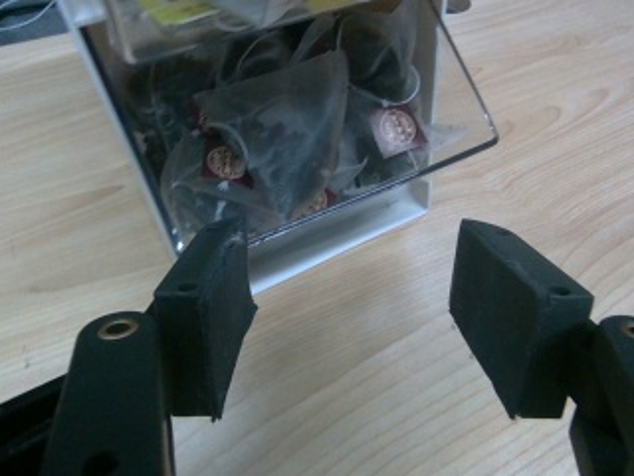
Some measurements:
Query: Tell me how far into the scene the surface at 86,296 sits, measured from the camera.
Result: 8.2 inches
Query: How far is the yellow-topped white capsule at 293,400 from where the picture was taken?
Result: no yellow-topped white capsule in this image
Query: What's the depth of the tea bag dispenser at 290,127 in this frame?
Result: 6.4 inches
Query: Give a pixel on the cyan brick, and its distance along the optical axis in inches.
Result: not found
